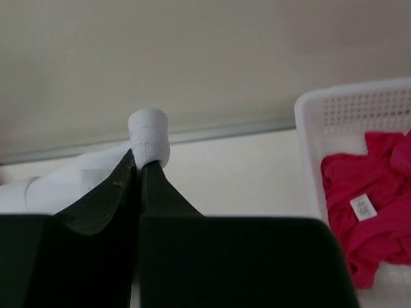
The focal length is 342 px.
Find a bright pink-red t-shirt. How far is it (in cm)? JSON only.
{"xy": [377, 202], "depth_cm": 49.4}
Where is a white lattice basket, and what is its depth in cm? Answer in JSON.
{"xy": [356, 103], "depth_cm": 57.7}
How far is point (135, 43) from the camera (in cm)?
55.6
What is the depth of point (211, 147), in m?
0.702
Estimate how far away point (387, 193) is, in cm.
49.6
